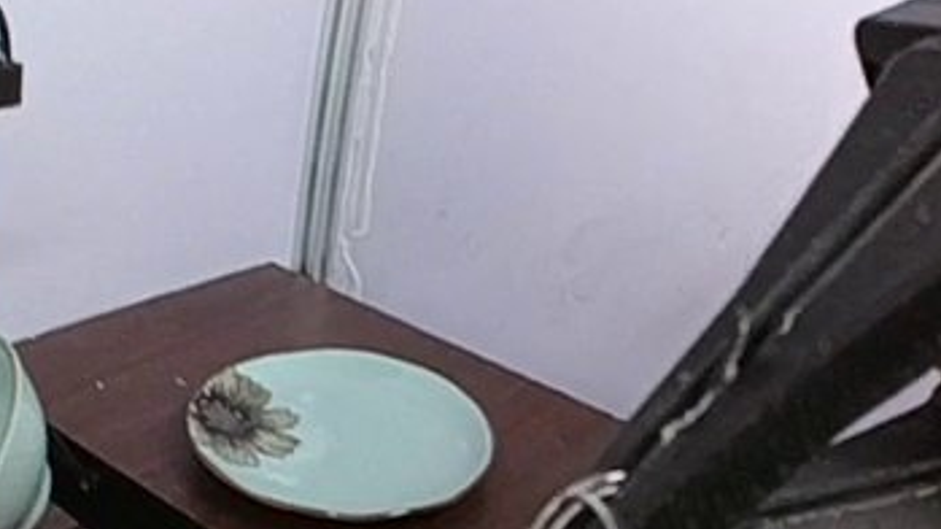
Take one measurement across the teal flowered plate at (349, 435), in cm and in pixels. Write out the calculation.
True span ≈ 19.1 cm
Edge pixels: (190, 434), (489, 434)
Span in the image = 489 - 190 = 299 px
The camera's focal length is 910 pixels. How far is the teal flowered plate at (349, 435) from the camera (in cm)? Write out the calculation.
Distance from the camera = focal length * true span / span in the image = 910 * 19.1 / 299 = 58.1 cm
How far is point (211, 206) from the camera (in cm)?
73.0
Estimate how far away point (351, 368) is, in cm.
62.5
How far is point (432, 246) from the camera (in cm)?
81.7
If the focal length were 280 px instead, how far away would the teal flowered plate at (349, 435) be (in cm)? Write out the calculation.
Distance from the camera = focal length * true span / span in the image = 280 * 19.1 / 299 = 17.9 cm
